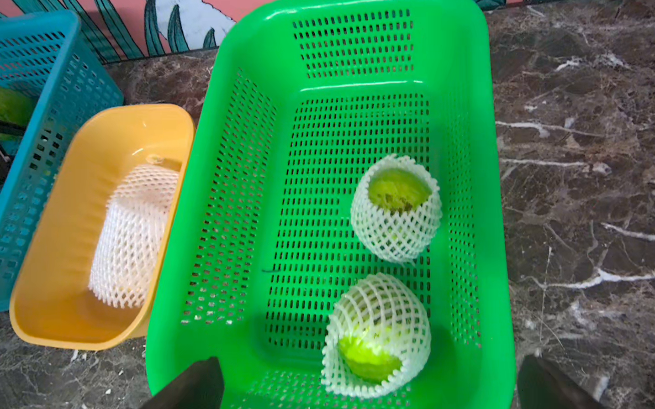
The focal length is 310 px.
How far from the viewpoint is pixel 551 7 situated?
0.35 meters

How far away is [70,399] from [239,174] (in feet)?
0.97

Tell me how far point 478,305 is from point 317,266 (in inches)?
6.67

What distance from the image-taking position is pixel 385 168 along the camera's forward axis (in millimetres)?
249

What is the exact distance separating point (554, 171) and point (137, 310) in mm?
479

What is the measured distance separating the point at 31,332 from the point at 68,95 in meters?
0.24

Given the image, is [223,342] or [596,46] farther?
[596,46]

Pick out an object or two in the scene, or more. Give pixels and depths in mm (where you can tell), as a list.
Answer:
- foam net [129,233]
- yellow tub [48,262]: 373 mm
- green basket [357,1]: 308 mm

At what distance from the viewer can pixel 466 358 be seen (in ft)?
0.71

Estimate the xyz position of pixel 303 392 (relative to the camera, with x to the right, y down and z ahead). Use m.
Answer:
(-0.018, 0.143, 0.255)

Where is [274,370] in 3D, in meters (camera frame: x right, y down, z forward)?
(-0.048, 0.146, 0.297)

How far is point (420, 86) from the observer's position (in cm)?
36.0

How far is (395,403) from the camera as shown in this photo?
223 millimetres

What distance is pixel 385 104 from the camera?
0.37m

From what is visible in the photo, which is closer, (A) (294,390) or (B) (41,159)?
(A) (294,390)

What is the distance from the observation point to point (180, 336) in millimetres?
263

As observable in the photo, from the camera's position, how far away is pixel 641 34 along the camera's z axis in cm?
30.9

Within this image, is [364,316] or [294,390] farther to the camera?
[294,390]
